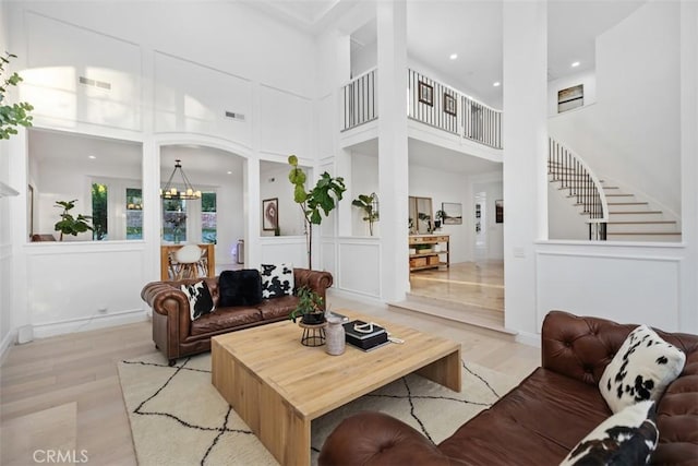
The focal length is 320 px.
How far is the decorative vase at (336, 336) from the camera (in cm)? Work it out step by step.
Edges: (335, 316), (335, 355)
True size ≈ 26.2 cm
Size in the image = 355 - 316 = 39 px
Distance from the camera = focal length * true size / size in the image = 320 * 26.2 / 39 = 215.0 cm
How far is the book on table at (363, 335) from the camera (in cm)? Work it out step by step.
Edges: (344, 335), (388, 335)
True size ≈ 31.8 cm
Size in the image = 388 - 344 = 44 px
Distance from the camera = focal length * true size / size in the image = 320 * 31.8 / 44 = 231.3 cm
